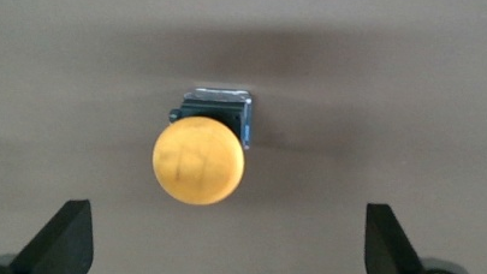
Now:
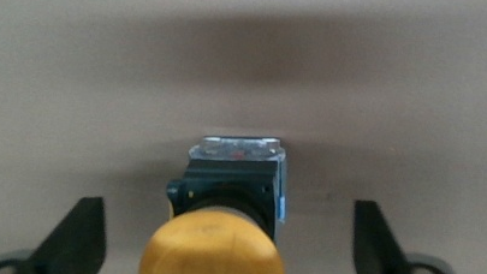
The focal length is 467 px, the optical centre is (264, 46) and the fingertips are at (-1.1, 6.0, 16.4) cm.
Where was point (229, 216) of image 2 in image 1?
[211, 121]
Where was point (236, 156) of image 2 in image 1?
[217, 99]
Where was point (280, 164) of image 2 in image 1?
[247, 105]
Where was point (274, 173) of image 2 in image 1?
[243, 109]
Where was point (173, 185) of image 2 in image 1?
[173, 113]
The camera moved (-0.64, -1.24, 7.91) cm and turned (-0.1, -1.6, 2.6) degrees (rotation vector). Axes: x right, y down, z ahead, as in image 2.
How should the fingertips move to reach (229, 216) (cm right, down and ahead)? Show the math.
In image 1: (211, 121)
Lens distortion: small
With the camera's turn undone = (211, 121) rotated by (0.1, 1.6, -2.6) degrees = (228, 122)
Disparity in y = 122 - 216 = -94 px
Pixels from centre = 122 - 46 = 76 px
Depth = (focal length · move down - pixels from centre · move ahead) / disparity = (467 · (-1.24) - 76 · 7.91) / (-94) = (-579.08 - 601.16) / (-94) = -1180.24 / (-94) = 12.6 cm
Right of the camera = (x - centre x) · depth / focal length = (229 - 264) · 12.6 / 467 = -0.9 cm
Down from the camera = (y - centre y) · depth / focal length = (216 - 46) · 12.6 / 467 = 4.6 cm
Offset = (right, down, depth) - fingertips = (-0.9, 4.6, 12.6) - (-1.1, 6.0, 16.4) = (0.2, -1.4, -3.8) cm
Would closing now pinch that exact spot? maybe
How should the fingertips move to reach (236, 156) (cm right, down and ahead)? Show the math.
In image 1: (217, 99)
Lens distortion: small
With the camera's turn undone = (217, 99) rotated by (0.1, 1.6, -2.6) degrees = (233, 100)
Disparity in y = 100 - 156 = -56 px
Pixels from centre = 100 - 46 = 54 px
Depth = (focal length · move down - pixels from centre · move ahead) / disparity = (467 · (-1.24) - 54 · 7.91) / (-56) = (-579.08 - 427.14) / (-56) = -1006.22 / (-56) = 18.0 cm
Right of the camera = (x - centre x) · depth / focal length = (236 - 264) · 18.0 / 467 = -1.1 cm
Down from the camera = (y - centre y) · depth / focal length = (156 - 46) · 18.0 / 467 = 4.2 cm
Offset = (right, down, depth) - fingertips = (-1.1, 4.2, 18.0) - (-1.1, 6.0, 16.4) = (0.0, -1.8, 1.6) cm
Would closing now pinch that exact spot? no
